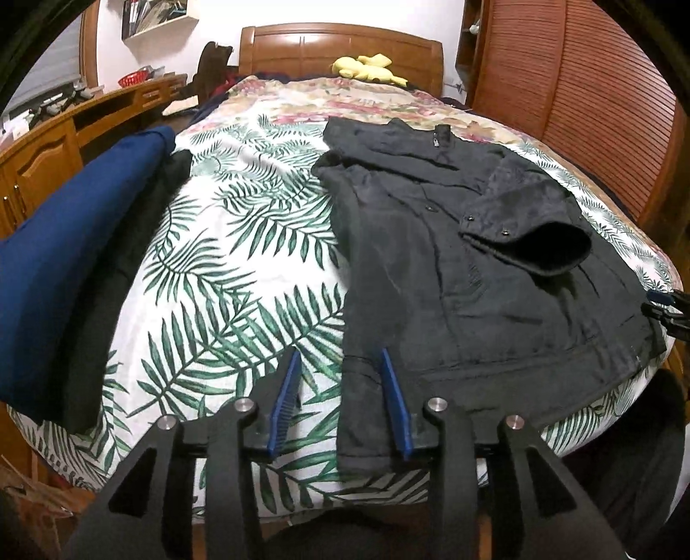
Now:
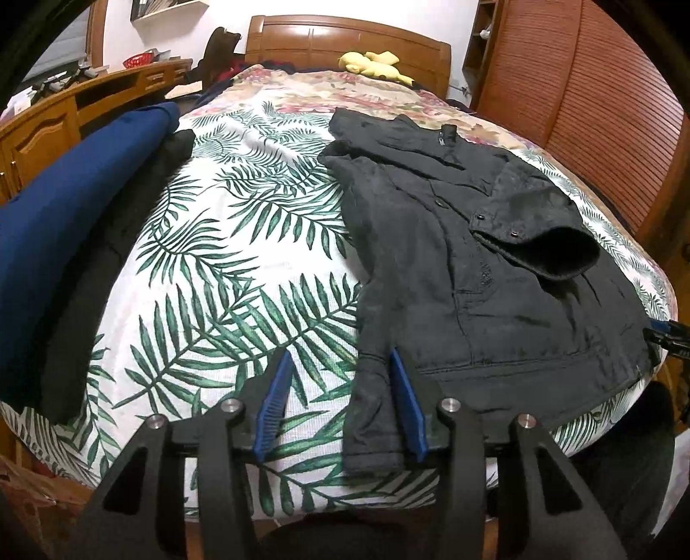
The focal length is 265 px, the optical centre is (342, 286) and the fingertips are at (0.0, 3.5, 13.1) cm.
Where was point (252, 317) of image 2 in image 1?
[250, 328]
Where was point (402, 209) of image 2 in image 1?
[391, 216]
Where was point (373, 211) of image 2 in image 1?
[359, 223]
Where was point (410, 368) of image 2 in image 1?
[399, 369]
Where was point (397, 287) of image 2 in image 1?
[386, 293]
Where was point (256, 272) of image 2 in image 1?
[254, 286]
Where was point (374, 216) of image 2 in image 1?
[360, 227]
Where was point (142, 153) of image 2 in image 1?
[142, 177]
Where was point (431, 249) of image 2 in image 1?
[419, 254]
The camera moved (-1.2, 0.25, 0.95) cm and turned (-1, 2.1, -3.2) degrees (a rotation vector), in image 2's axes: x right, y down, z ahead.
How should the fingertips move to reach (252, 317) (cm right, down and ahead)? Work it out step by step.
Match in image 1: (250, 328)
Lens distortion: small
Without the rotation = (250, 328) rotated by (1, -2.1, 3.2) degrees = (237, 318)
Shift in x = 237 - 252 = -15 px
Pixels from centre = 237 - 342 = -105 px
Depth = (focal length * move right - pixels from centre * move ahead) / shift = (265 * (-1.2) - (-105) * 0.95) / (-15) = (-318 - (-99.75)) / (-15) = -218.25 / (-15) = 14.6 cm
Right of the camera ≈ -5.2 cm
Down from the camera ≈ 1.7 cm
From the fingertips = (right, down, depth) - fingertips = (-5.2, 1.7, 14.6) - (0.0, 3.5, 13.1) = (-5.2, -1.8, 1.5) cm
Between the fingers? no
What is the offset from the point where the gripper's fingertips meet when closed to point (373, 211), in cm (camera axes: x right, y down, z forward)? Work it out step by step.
Match in image 1: (359, 223)
Lens distortion: small
Without the rotation = (359, 223) rotated by (1, -2.1, 3.2) degrees = (353, 219)
Shift in x = 353 - 373 = -20 px
Pixels from centre = 353 - 342 = 11 px
Depth = (focal length * move right - pixels from centre * move ahead) / shift = (265 * (-1.2) - 11 * 0.95) / (-20) = (-318 - 10.45) / (-20) = -328.45 / (-20) = 16.4 cm
Right of the camera ≈ 2.0 cm
Down from the camera ≈ -4.8 cm
From the fingertips = (right, down, depth) - fingertips = (2.0, -4.8, 16.4) - (0.0, 3.5, 13.1) = (2.0, -8.3, 3.3) cm
Between the fingers? no
